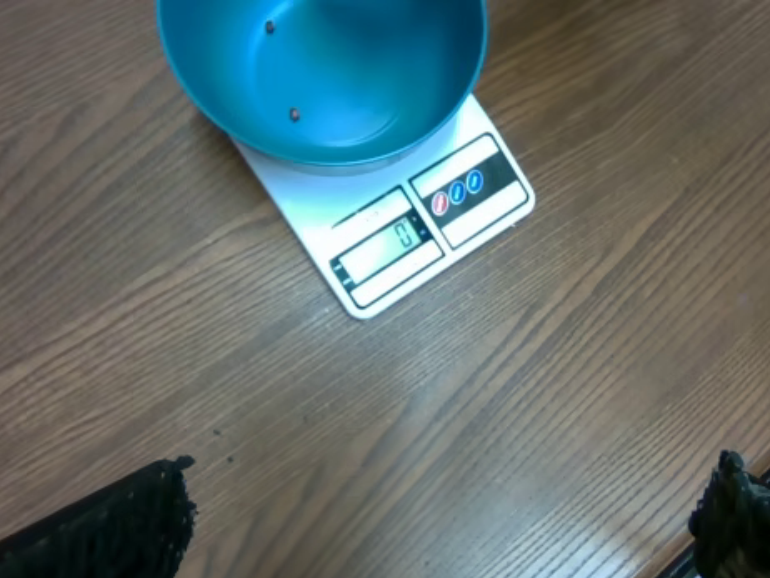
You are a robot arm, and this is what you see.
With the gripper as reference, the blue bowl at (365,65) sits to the left.
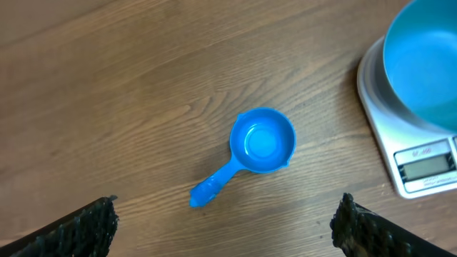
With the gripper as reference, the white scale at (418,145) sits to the right.
